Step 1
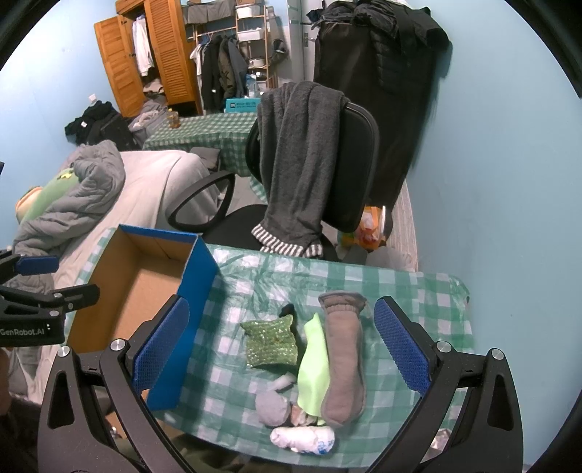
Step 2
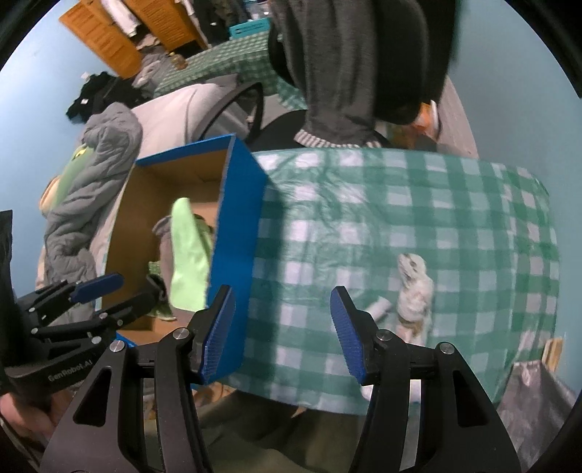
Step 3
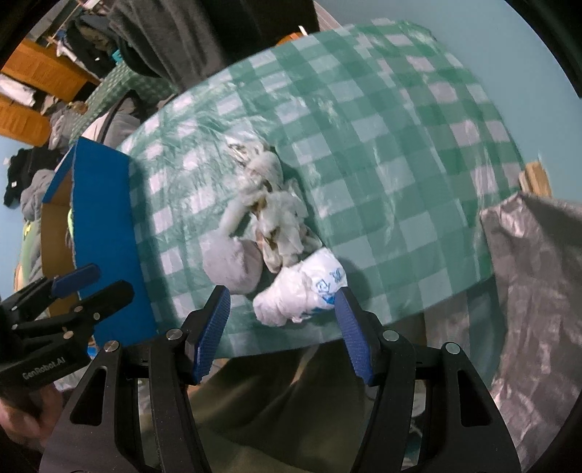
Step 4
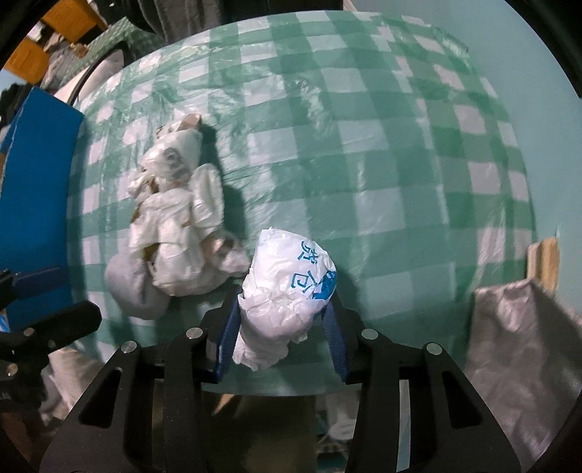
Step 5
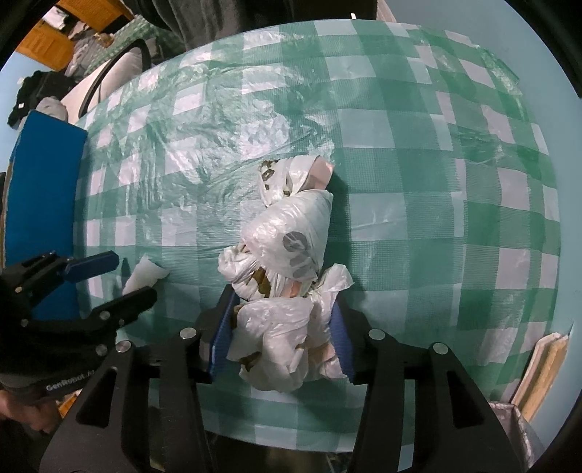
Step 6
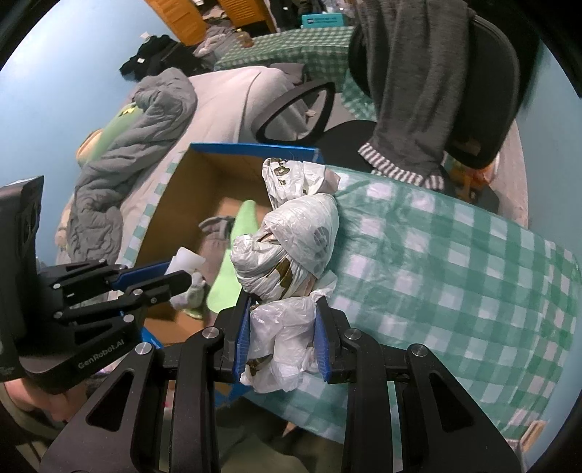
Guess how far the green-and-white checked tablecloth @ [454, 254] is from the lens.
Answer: 24.2 centimeters
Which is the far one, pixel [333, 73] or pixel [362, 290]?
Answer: pixel [333, 73]
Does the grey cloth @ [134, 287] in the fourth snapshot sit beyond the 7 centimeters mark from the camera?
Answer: yes
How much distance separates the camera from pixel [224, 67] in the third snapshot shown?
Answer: 45.1 centimeters
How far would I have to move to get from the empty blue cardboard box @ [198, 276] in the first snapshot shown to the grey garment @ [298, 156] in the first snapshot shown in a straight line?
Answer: 44.1 centimeters
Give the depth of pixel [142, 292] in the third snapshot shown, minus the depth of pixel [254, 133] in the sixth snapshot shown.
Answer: -29.2 centimeters
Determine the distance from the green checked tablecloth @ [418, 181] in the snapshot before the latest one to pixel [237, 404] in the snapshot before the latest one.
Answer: 21.2 centimeters
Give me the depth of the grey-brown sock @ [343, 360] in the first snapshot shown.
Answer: 25.7 centimeters
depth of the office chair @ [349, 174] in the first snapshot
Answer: 55.0 centimeters
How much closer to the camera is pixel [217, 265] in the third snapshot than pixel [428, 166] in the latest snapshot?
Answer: 26.4 centimeters
